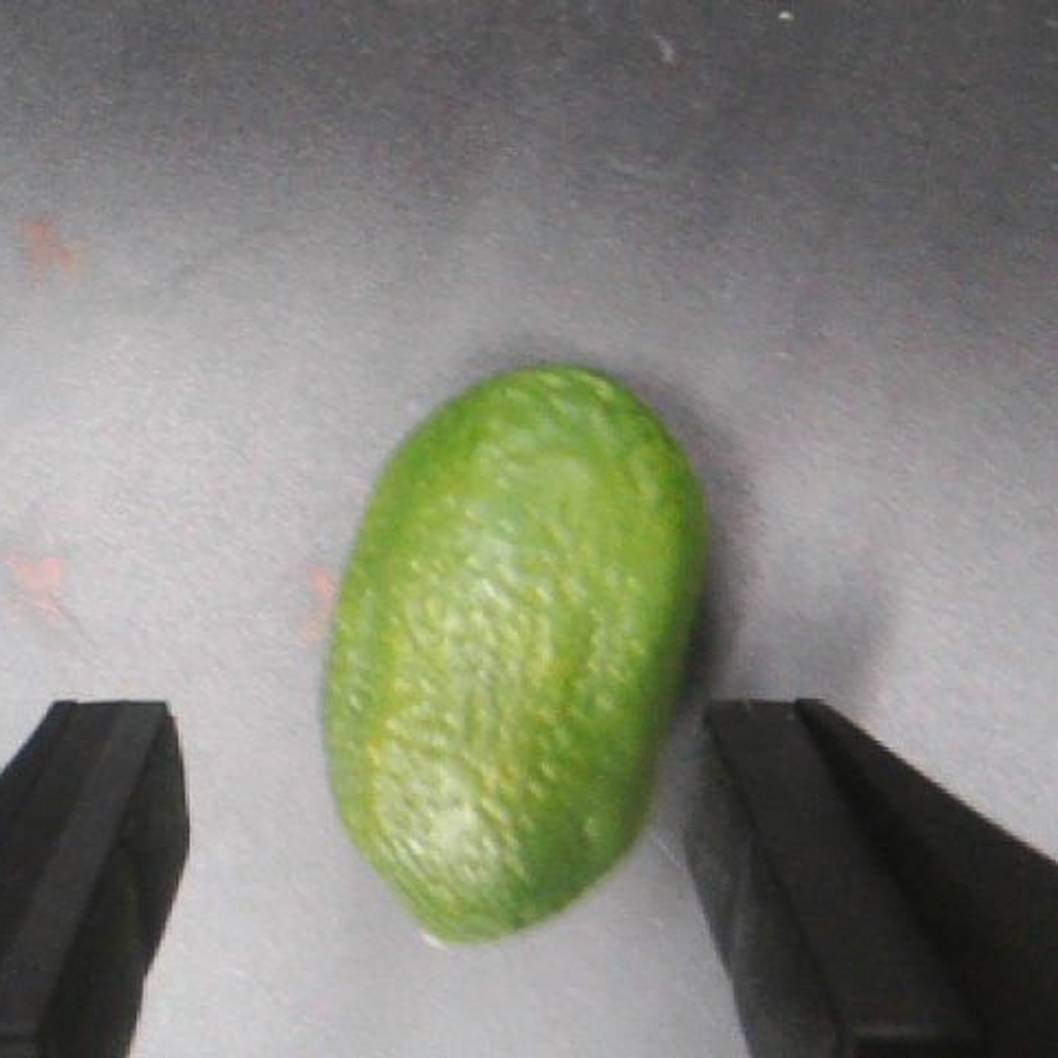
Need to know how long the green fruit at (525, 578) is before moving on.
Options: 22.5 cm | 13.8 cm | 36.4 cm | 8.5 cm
8.5 cm
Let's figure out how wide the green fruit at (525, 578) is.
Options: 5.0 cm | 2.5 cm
5.0 cm
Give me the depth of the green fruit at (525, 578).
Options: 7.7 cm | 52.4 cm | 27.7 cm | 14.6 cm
14.6 cm
